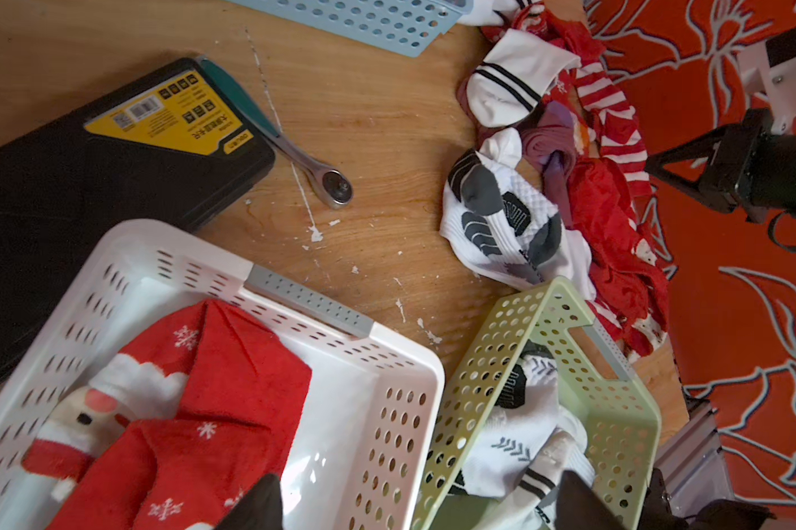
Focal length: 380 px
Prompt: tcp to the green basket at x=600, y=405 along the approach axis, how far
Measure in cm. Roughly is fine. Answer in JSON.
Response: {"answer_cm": 27}

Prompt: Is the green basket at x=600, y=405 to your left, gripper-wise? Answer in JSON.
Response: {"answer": false}

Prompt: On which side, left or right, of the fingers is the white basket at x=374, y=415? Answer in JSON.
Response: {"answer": "left"}

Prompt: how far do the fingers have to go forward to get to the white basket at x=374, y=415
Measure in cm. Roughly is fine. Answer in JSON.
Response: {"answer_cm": 16}

